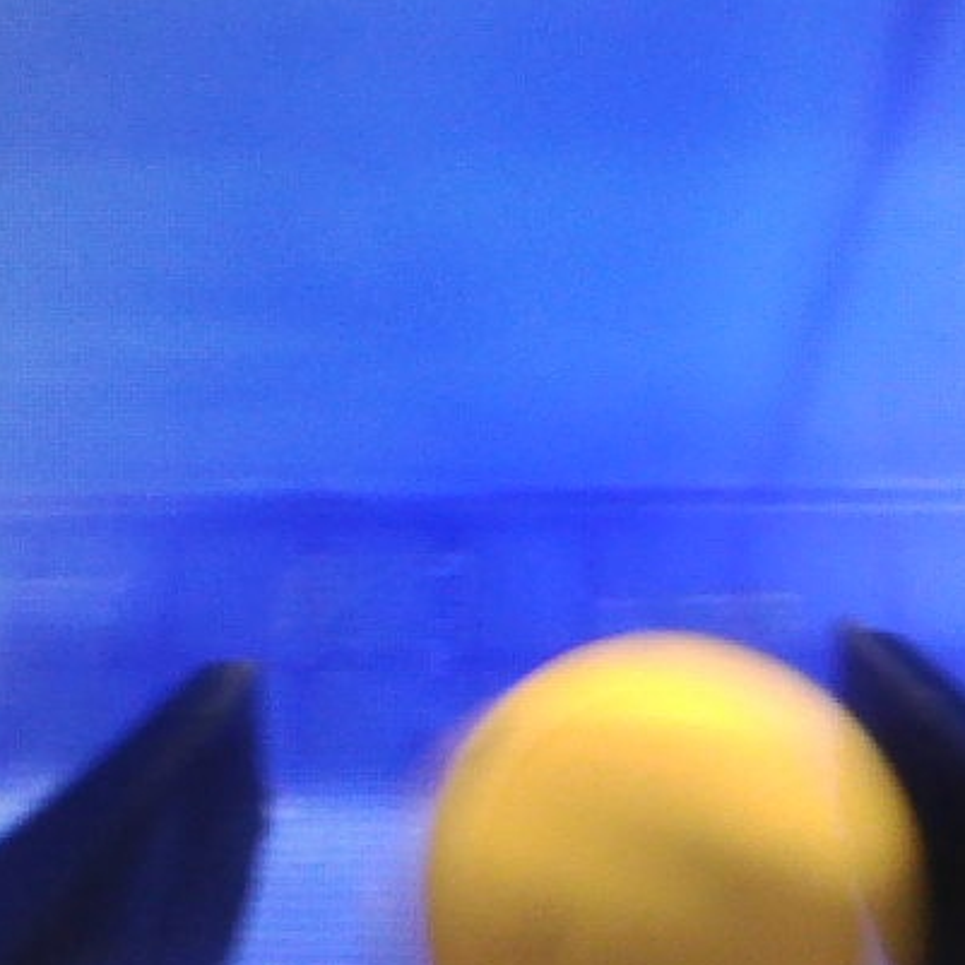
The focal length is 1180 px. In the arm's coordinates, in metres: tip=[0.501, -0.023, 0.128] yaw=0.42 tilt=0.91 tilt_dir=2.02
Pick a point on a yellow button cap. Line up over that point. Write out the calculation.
Yellow button cap: at (665, 826)
Going straight down, the gripper lands at: (554, 738)
Offset right in the image ~ 0.009 m
Offset up in the image ~ -0.014 m
Image right, in the arm's axes = (cos(yaw), sin(yaw)) = (cos(0.42), sin(0.42)) = (0.913, 0.408)
Image up, in the arm's axes = (-sin(yaw), cos(yaw)) = (-0.408, 0.913)
Move = offset right * image right + offset up * image up = 0.009 * (0.913, 0.408) + (-0.014) * (-0.408, 0.913) = (0.014, -0.009) m
Goal = tip + move = (0.501, -0.023) + (0.014, -0.009) = (0.515, -0.032) m
Distance to move = sqrt(0.014**2 + (-0.009)**2) = 0.017 m
Already lined up (within 0.02 m)? 0.017 < 0.02, so yes
